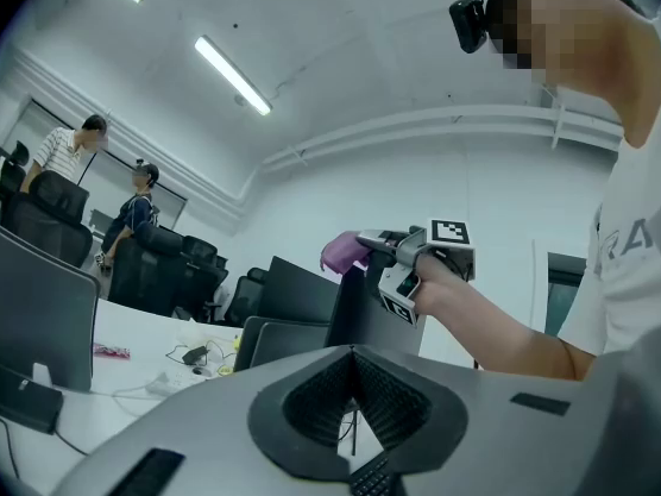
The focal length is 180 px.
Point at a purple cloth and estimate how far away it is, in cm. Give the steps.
Pixel: (344, 250)
Edge pixels: (338, 235), (349, 268)
Apparent size = √((349 - 338)² + (268 - 235)²) = 35 px
Actual size ≈ 6.9 cm
Distance from the camera = focal length × actual size / apparent size = 180 × 6.9 / 35 = 35.5 cm
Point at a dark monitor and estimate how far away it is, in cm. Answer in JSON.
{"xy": [296, 295], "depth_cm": 71.6}
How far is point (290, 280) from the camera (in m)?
0.687
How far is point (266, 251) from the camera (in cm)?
249.2
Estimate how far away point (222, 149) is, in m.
2.383
